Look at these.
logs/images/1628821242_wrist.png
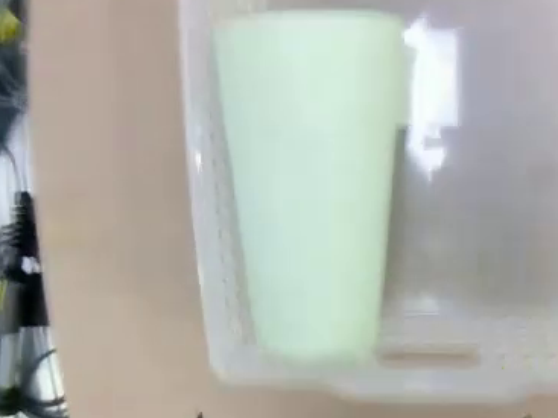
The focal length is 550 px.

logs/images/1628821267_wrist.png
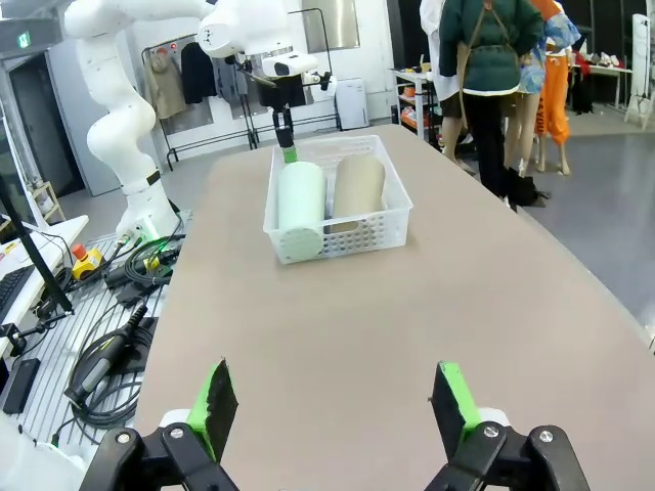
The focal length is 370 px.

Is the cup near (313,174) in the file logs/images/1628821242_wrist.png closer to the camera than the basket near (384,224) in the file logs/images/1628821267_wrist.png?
Yes
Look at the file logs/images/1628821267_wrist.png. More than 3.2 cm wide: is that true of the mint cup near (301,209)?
Yes
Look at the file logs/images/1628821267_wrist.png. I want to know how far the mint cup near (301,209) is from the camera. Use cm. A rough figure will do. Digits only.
53
